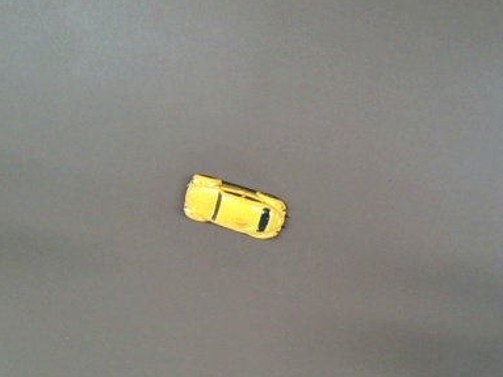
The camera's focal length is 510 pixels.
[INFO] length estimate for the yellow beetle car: 4 inches
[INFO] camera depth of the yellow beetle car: 20 inches
